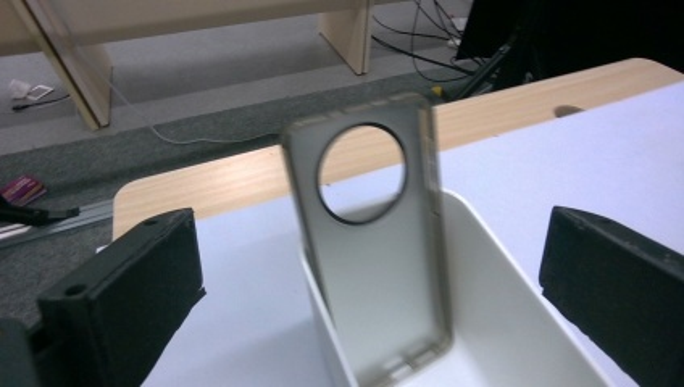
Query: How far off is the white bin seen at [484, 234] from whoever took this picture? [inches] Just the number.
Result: 7.1
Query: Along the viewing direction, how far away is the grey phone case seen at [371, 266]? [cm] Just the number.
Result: 18.5
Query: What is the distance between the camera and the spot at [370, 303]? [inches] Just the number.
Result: 7.5
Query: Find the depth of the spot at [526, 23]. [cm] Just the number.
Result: 126.2
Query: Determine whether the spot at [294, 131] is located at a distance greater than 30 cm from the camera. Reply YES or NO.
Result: NO
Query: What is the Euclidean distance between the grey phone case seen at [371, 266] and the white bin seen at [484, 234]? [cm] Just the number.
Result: 6.1
